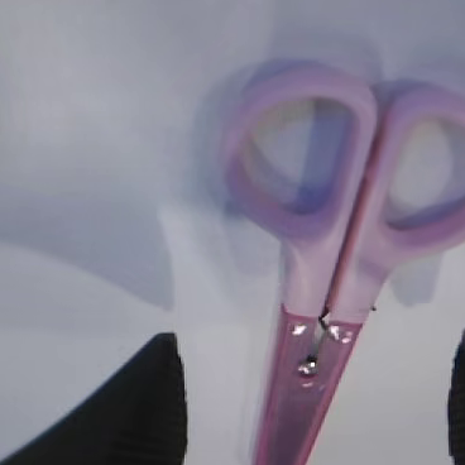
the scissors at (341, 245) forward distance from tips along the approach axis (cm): 1.2
